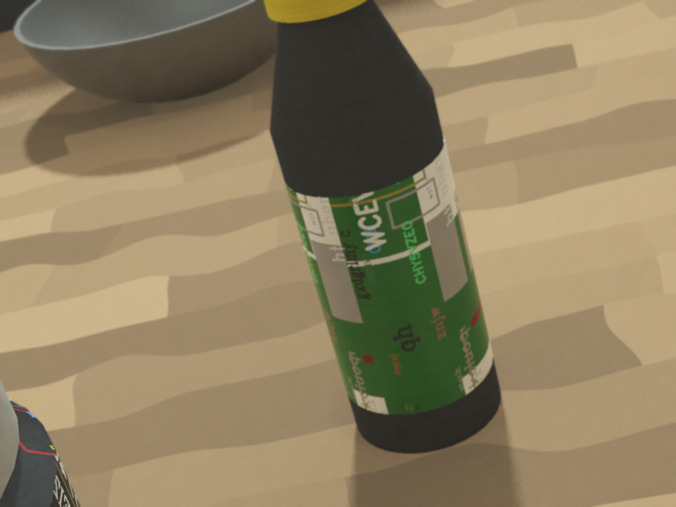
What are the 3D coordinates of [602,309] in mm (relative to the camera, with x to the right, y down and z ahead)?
(88, 19, 433)

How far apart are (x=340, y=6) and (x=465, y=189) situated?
20.9cm

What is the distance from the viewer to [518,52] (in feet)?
2.11

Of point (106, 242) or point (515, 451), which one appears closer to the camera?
point (515, 451)

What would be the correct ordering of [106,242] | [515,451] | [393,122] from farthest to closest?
[106,242] → [515,451] → [393,122]

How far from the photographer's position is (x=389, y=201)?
350 millimetres

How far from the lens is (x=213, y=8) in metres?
0.78

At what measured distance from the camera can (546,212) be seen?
499 mm

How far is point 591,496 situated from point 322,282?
0.10m

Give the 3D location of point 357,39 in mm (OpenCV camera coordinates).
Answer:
(5, -56, 338)

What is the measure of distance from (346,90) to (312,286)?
6.49 inches

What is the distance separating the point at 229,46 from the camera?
651mm

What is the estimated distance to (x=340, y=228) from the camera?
0.35 m

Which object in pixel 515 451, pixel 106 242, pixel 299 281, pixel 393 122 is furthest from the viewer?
pixel 106 242

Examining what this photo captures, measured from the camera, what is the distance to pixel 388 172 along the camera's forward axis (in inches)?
13.63

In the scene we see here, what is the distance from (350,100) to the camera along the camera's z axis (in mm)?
339

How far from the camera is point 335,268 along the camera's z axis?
0.36m

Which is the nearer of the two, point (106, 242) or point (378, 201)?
point (378, 201)

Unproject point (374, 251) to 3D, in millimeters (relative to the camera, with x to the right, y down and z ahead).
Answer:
(10, -1, 356)

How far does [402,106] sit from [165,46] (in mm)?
317

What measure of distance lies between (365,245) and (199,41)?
312mm

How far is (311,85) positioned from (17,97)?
47.3 centimetres

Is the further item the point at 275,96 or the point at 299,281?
the point at 299,281
